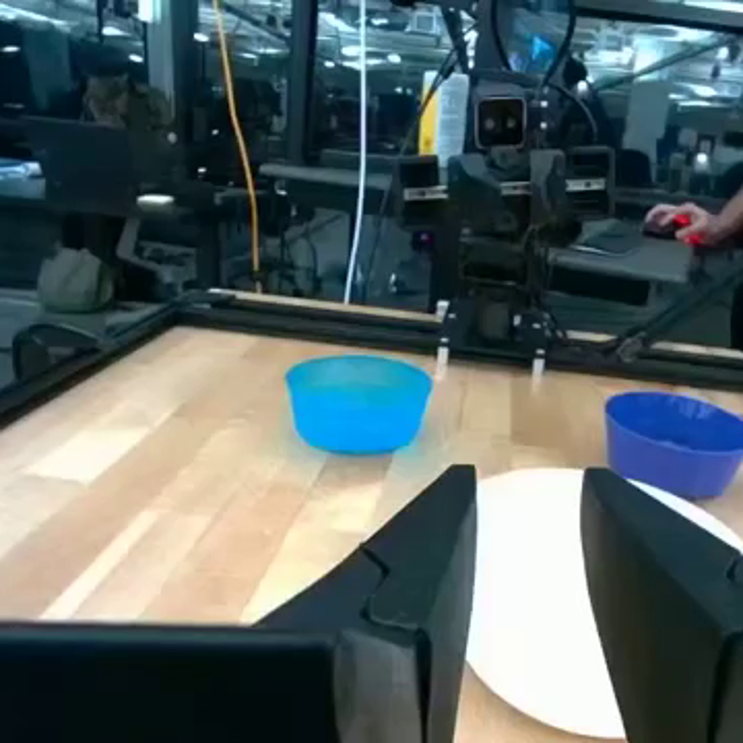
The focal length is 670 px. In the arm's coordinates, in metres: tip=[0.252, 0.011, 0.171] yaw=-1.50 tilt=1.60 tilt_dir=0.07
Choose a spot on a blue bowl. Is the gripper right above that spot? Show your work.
Blue bowl: pixel (360, 395)
Going straight down, the gripper lands: below the picture
Error right in the picture ≈ -0.075 m
Error up in the picture ≈ 0.393 m
Picture right, in the arm's axes = (cos(yaw), sin(yaw)) = (cos(-1.50), sin(-1.50)) = (0.071, -0.997)
Picture up, in the arm's axes = (-sin(yaw), cos(yaw)) = (0.997, 0.071)
Move = error right × picture right + error up × picture up = -0.075 × (0.071, -0.997) + 0.393 × (0.997, 0.071) = (0.386, 0.103) m
New position = tip + move = (0.252, 0.011) + (0.386, 0.103) = (0.638, 0.114) m
Distance to move = √(0.386² + 0.103²) = 0.400 m
Lined up (within 0.02 m)? 0.400 ≥ 0.02, so no
